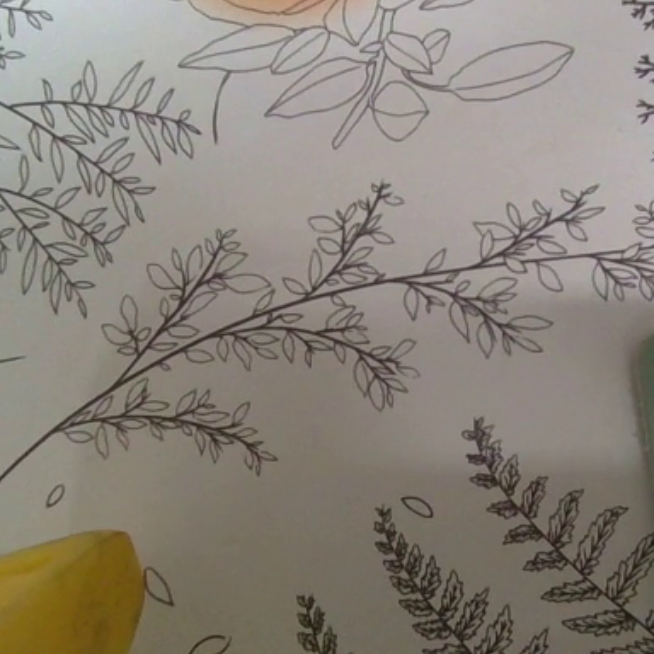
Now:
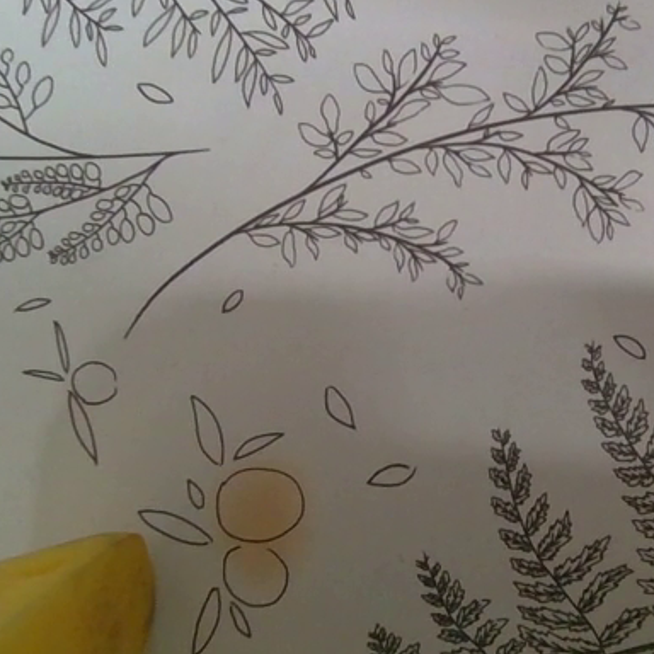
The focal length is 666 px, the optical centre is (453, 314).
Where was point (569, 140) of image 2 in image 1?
[346, 316]
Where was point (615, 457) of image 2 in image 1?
[413, 613]
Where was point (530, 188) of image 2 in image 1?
[313, 365]
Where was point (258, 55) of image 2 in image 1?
[61, 265]
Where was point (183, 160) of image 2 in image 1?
[1, 369]
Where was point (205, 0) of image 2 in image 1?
[11, 219]
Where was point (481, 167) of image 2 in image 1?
[267, 350]
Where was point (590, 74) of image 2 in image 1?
[360, 251]
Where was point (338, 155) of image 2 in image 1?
[138, 351]
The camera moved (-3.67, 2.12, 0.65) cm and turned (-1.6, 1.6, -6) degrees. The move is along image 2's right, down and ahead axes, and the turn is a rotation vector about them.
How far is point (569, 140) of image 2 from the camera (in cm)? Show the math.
In image 1: (346, 316)
Lens distortion: small
With the camera's turn undone = (346, 316) rotated by (1.6, -1.6, 6) degrees = (328, 285)
Shift in x = 328 − 569 = -241 px
Pixels from centre = 328 − 453 = -125 px
Depth = (focal length × move right − pixels from centre × move ahead) / shift = (666 × (-3.67) − (-125) × 0.65) / (-241) = (-2444.22 − (-81.25)) / (-241) = -2362.97 / (-241) = 9.8 cm
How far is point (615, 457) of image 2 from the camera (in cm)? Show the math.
In image 1: (413, 613)
Lens distortion: small
With the camera's turn undone = (413, 613) rotated by (1.6, -1.6, 6) degrees = (365, 585)
Shift in x = 365 − 615 = -250 px
Pixels from centre = 365 − 453 = -88 px
Depth = (focal length × move right − pixels from centre × move ahead) / shift = (666 × (-3.67) − (-88) × 0.65) / (-250) = (-2444.22 − (-57.2)) / (-250) = -2387.02 / (-250) = 9.5 cm
